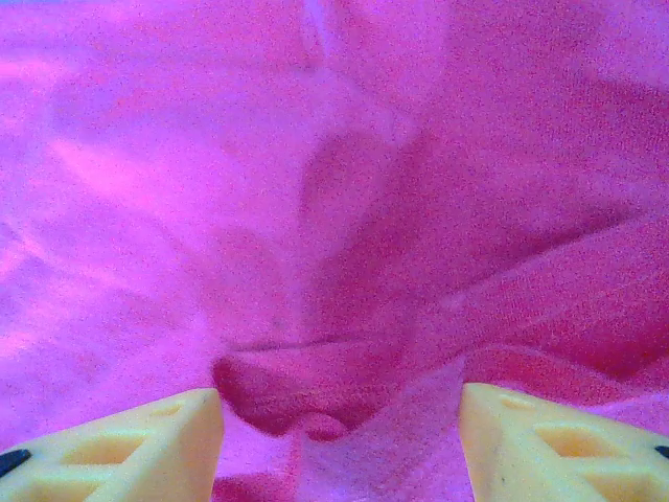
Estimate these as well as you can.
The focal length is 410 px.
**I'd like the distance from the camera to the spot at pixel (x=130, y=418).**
3.0 inches

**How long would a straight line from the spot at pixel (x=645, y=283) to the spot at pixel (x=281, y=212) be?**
4.1 inches

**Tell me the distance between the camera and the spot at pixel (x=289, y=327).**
5.3 inches

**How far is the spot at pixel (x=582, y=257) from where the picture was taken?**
4.2 inches

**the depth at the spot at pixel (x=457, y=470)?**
4.6 inches

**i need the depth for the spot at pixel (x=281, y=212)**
5.4 inches

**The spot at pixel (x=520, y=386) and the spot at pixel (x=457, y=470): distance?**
1.2 inches

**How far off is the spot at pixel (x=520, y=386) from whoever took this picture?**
4.3 inches

